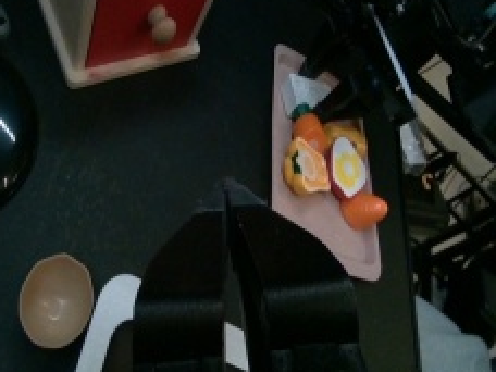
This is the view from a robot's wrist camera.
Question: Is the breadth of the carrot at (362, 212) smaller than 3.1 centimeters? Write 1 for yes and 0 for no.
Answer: 0

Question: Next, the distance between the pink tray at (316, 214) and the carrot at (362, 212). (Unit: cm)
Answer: 5.5 centimeters

